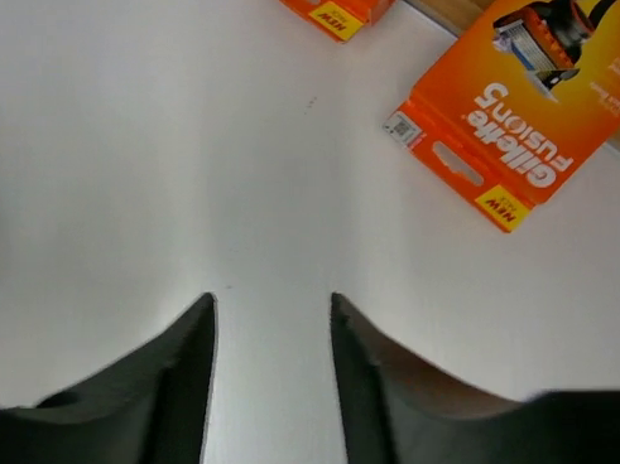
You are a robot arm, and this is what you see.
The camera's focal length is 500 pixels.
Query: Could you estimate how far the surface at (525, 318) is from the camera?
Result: The surface at (525, 318) sits about 31.4 centimeters away.
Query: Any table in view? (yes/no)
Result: yes
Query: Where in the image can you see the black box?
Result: I can't answer that: there isn't a black box in the photo.
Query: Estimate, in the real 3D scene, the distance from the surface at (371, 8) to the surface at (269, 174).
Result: Close to 12.0 centimeters.
